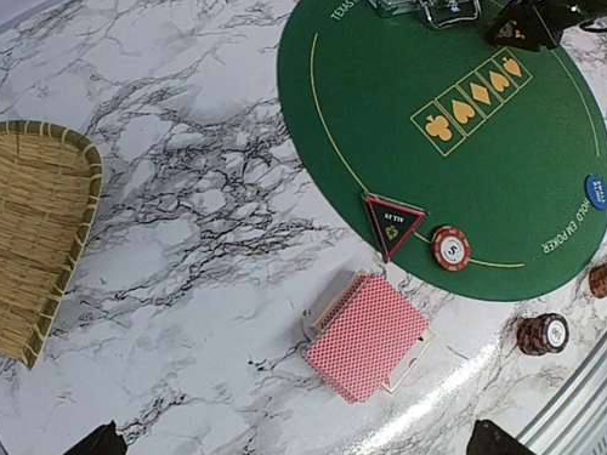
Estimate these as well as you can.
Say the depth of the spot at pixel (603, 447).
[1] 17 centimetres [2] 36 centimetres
2
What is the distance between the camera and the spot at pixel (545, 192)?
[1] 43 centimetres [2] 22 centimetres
1
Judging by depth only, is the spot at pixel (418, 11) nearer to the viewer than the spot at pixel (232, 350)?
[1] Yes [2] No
2
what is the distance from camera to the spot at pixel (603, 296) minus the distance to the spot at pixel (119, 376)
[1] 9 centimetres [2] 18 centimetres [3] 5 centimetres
1
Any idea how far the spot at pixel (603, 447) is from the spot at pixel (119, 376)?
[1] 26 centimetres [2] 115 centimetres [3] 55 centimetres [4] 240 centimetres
3
